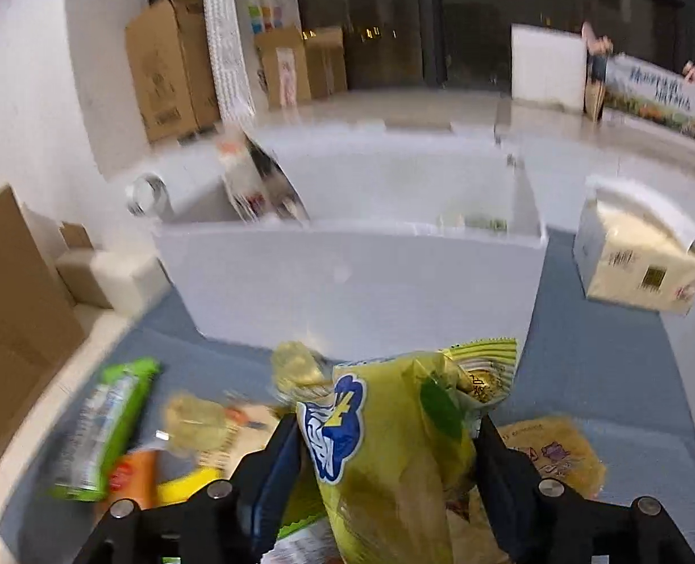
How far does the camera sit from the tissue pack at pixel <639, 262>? 0.240 m from the camera.
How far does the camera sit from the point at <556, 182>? 0.371 m from the camera.
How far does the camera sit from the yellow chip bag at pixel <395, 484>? 0.082 m from the camera.
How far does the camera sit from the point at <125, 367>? 0.288 m from the camera.
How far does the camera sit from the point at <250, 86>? 0.736 m from the camera.
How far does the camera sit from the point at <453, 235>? 0.175 m from the camera.
